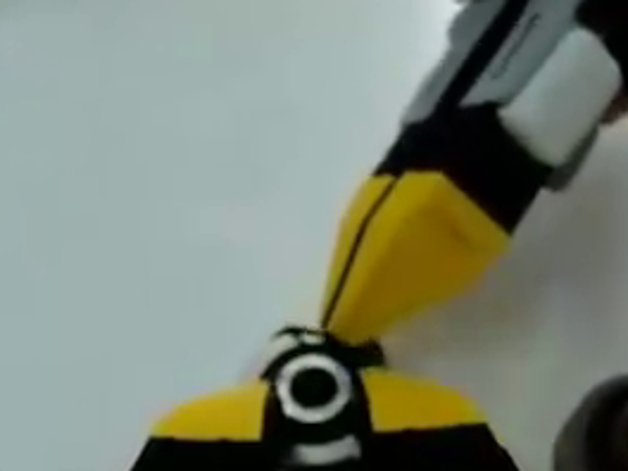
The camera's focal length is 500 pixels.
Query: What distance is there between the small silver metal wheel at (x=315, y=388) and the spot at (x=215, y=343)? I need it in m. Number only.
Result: 0.050
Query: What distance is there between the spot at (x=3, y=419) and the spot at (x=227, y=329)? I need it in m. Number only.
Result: 0.089
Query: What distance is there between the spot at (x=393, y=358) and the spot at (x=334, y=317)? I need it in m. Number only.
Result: 0.033
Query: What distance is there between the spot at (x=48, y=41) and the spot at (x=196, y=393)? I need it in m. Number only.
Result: 0.353
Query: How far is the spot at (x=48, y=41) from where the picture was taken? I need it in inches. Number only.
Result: 14.3
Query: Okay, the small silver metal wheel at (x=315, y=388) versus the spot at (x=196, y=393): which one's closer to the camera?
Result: small silver metal wheel at (x=315, y=388)
